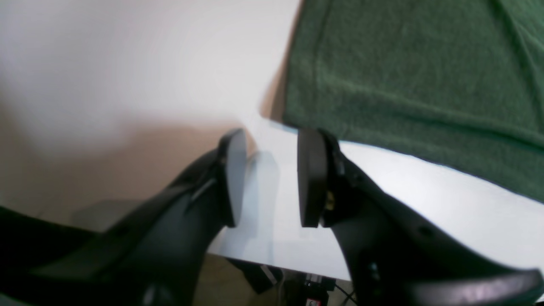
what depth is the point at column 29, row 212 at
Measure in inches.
5 in
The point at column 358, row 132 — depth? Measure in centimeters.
15 cm
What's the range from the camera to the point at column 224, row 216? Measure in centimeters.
10 cm
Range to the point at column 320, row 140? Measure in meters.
0.09 m
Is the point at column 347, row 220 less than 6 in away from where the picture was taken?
Yep
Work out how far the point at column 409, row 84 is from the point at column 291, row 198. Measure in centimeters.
11 cm
